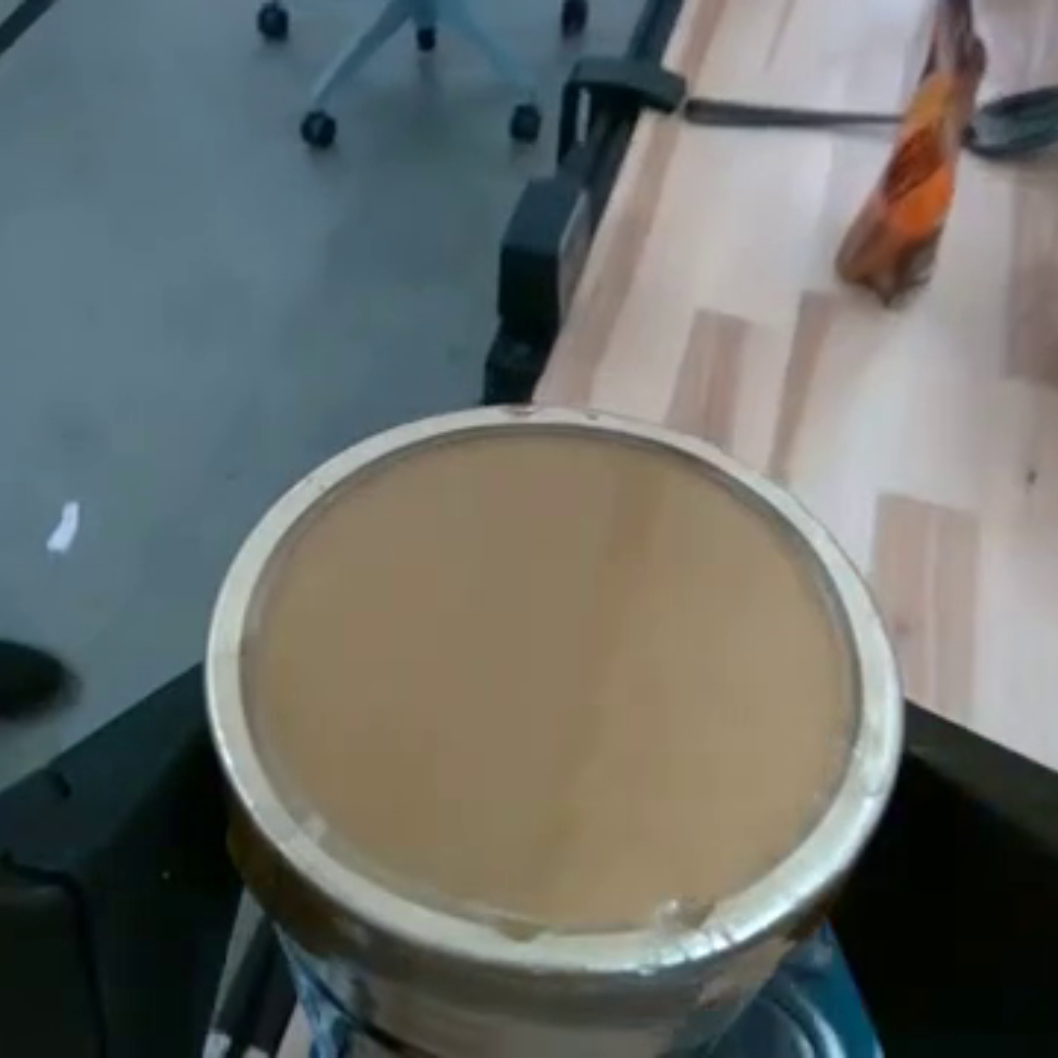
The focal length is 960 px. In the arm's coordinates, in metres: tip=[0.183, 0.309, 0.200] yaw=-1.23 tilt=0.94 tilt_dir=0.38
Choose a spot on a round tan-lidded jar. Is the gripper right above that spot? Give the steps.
Round tan-lidded jar: pixel (559, 692)
Spot straight below the gripper: (532, 695)
Offset right in the image ≈ 0.001 m
Offset up in the image ≈ -0.011 m
Image right, in the arm's axes = (cos(yaw), sin(yaw)) = (cos(-1.23), sin(-1.23)) = (0.334, -0.942)
Image up, in the arm's axes = (-sin(yaw), cos(yaw)) = (0.942, 0.334)
Move = offset right × image right + offset up × image up = 0.001 × (0.334, -0.942) + (-0.011) × (0.942, 0.334) = (-0.010, -0.005) m
Goal = tip + move = (0.183, 0.309) + (-0.010, -0.005) = (0.173, 0.304) m
Length of the move = √((-0.010)² + (-0.005)²) = 0.011 m
Lined up (within 0.02 m)? 0.011 < 0.02, so yes
